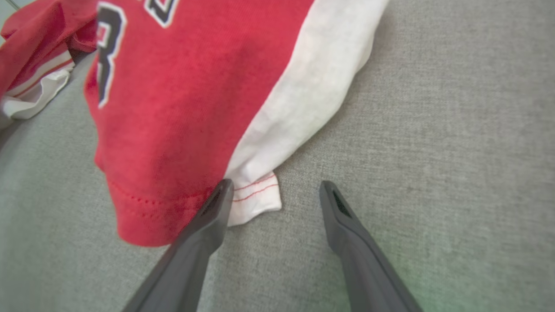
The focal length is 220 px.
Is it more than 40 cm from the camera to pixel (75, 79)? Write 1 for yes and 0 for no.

0

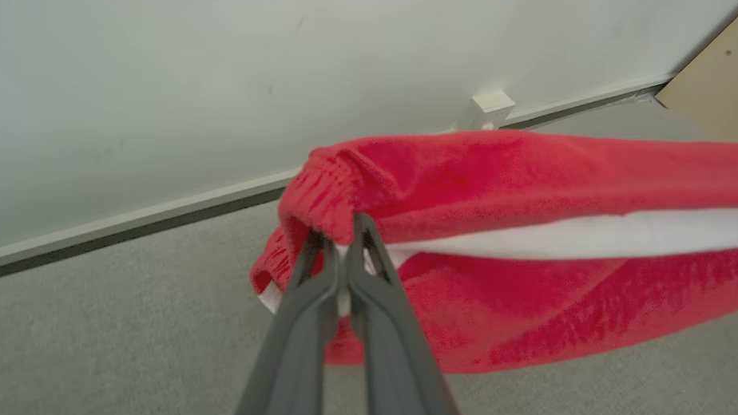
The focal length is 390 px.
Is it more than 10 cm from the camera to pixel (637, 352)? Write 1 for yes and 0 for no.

1

